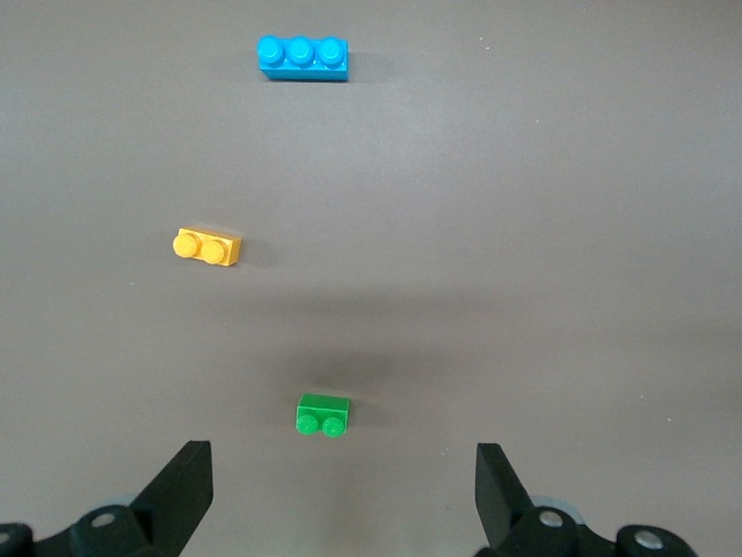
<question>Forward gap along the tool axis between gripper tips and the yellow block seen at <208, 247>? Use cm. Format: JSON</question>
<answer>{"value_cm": 35.2}</answer>
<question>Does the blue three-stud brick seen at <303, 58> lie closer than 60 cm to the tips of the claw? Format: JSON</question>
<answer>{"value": true}</answer>
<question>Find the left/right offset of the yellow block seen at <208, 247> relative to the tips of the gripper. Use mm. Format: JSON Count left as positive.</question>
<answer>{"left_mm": 179}</answer>
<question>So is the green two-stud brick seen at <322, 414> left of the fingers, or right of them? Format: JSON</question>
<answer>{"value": "left"}</answer>
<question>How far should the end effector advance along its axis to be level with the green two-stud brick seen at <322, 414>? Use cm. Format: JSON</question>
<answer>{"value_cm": 37.9}</answer>
